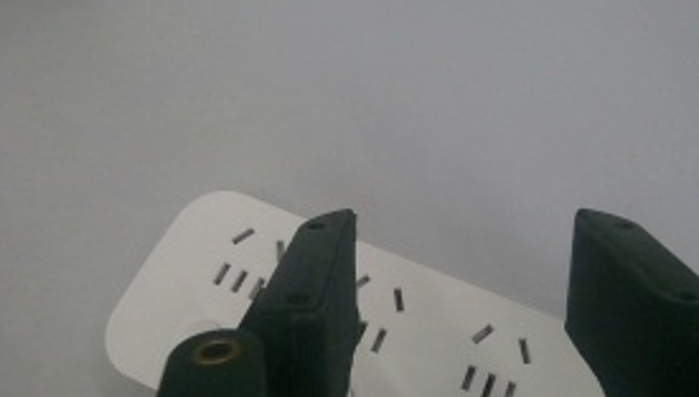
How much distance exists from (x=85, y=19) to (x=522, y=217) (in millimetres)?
229

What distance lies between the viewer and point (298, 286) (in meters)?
0.078

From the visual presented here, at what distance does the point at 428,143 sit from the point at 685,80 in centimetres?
13.1

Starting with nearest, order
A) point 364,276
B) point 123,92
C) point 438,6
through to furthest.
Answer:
1. point 364,276
2. point 123,92
3. point 438,6

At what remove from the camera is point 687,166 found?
229mm

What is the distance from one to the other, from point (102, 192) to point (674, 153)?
245 millimetres

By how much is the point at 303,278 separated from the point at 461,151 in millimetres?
170

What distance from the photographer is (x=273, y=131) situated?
248 mm

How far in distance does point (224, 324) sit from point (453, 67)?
16.0cm

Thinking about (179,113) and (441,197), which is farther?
(179,113)

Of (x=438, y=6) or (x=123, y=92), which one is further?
(x=438, y=6)

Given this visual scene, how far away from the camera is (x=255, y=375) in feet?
0.211

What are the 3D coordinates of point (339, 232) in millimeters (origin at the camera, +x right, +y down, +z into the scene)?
(-1, 6, 94)

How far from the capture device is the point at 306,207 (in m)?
0.228

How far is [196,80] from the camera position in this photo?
26.3 cm

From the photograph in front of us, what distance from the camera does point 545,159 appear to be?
9.23 inches

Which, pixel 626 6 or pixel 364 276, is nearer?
pixel 364 276

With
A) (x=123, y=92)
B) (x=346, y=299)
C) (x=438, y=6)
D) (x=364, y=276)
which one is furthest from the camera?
(x=438, y=6)

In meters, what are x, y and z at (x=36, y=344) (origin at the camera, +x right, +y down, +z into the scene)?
(-0.111, 0.052, 0.206)

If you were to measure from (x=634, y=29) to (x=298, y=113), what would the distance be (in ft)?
0.572

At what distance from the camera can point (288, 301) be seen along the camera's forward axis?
0.248 ft

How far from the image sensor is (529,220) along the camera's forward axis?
0.724 feet

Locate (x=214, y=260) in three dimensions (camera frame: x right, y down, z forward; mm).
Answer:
(-43, 21, 185)
